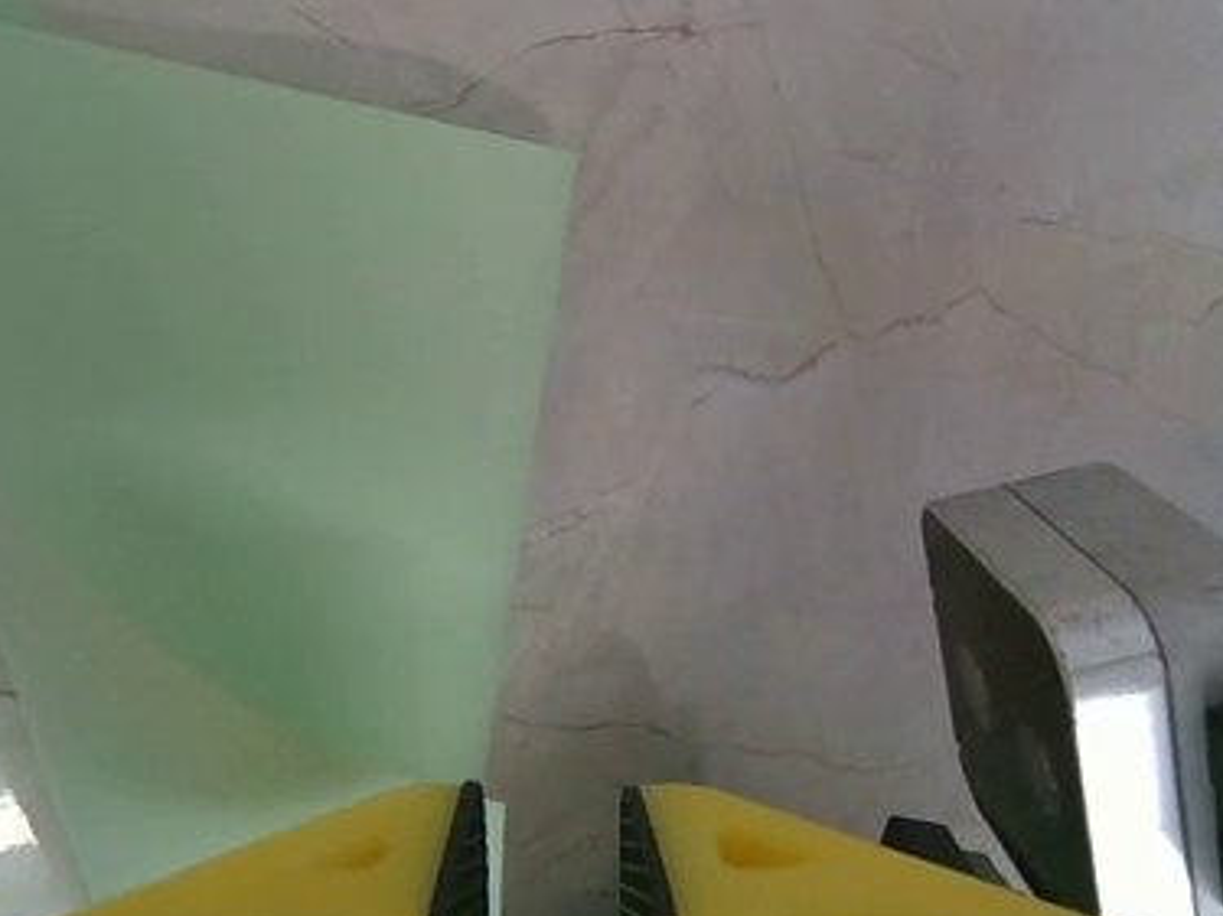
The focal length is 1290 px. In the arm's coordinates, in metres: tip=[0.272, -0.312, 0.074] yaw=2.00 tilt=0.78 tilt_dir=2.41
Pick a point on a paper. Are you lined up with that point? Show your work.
Paper: pixel (210, 330)
Spot straight below the gripper: (201, 646)
Offset right in the picture ≈ 0.002 m
Offset up in the picture ≈ 0.032 m
Picture right, in the arm's axes = (cos(yaw), sin(yaw)) = (cos(2.00), sin(2.00)) = (-0.416, 0.909)
Picture up, in the arm's axes = (-sin(yaw), cos(yaw)) = (-0.909, -0.416)
Move = offset right * picture right + offset up * picture up = 0.002 * (-0.416, 0.909) + 0.032 * (-0.909, -0.416) = (-0.030, -0.011) m
New position = tip + move = (0.272, -0.312) + (-0.030, -0.011) = (0.242, -0.323) m
Length of the move = sqrt((-0.030)^2 + (-0.011)^2) = 0.032 m
Lined up (within 0.02 m)? 0.032 >= 0.02, so no
